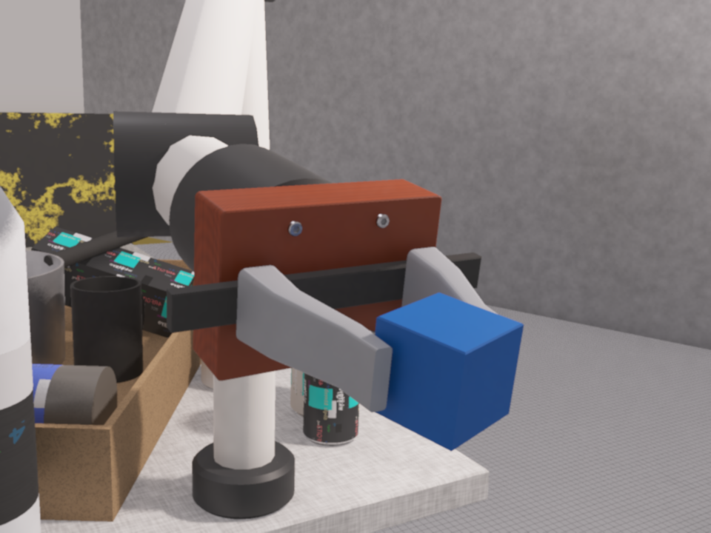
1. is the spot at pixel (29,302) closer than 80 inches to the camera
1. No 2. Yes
2
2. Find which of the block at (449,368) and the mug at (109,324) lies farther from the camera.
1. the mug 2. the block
1
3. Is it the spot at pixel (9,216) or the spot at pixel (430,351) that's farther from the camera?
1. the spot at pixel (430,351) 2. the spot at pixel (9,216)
2
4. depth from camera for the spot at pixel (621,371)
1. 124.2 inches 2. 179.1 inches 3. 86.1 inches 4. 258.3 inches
1
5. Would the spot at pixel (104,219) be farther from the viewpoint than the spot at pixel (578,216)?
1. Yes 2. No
2
